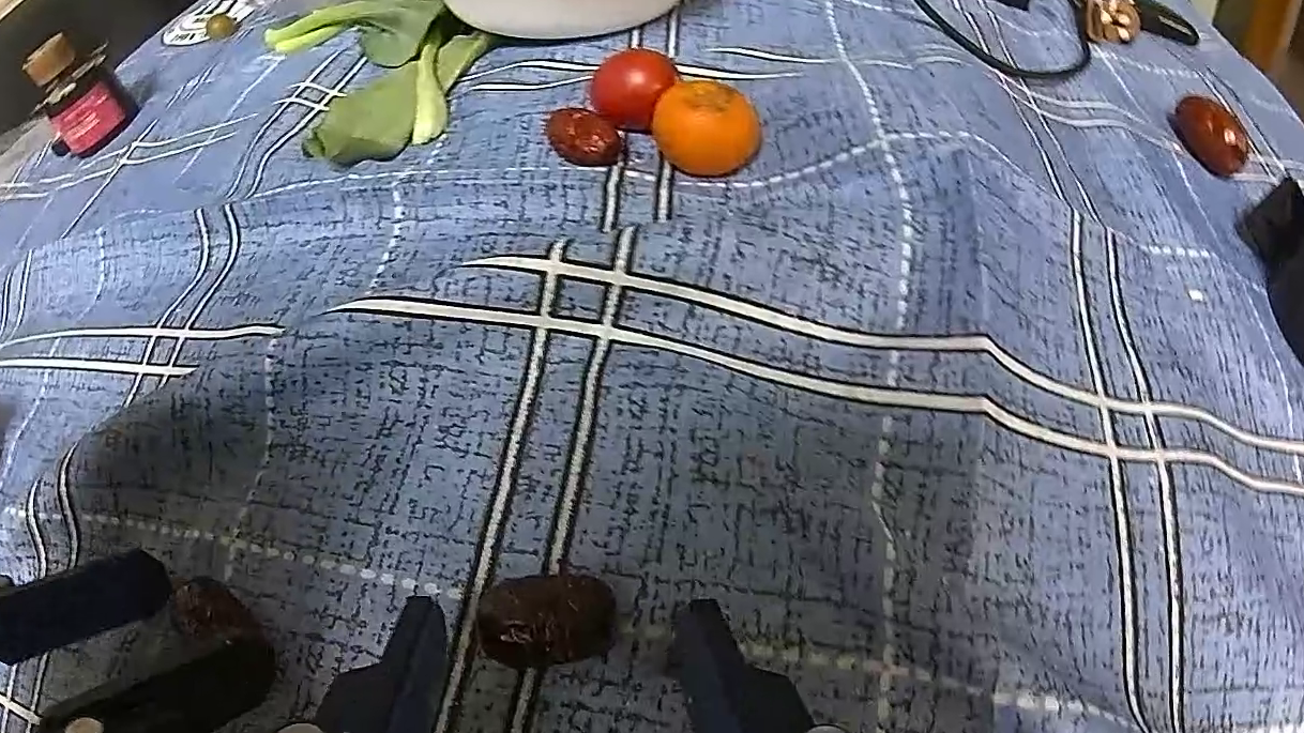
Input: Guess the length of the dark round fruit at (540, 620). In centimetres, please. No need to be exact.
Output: 3 cm.
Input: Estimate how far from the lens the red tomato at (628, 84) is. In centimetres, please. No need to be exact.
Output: About 19 cm from the camera.
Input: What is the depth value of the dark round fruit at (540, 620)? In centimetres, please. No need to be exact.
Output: The dark round fruit at (540, 620) sits about 12 cm away.
